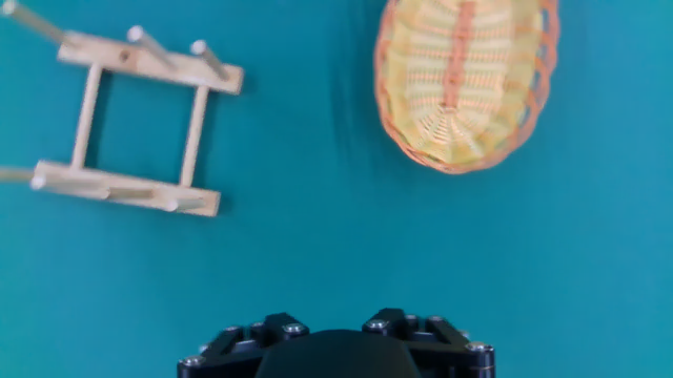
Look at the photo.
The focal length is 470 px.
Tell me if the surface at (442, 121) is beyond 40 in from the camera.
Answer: Nope
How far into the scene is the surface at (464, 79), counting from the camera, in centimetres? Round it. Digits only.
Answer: 43
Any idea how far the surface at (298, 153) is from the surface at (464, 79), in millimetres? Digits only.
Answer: 166
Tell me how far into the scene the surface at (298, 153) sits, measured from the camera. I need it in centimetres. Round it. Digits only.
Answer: 44
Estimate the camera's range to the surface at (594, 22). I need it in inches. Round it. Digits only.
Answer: 18
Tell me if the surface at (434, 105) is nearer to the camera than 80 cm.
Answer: Yep
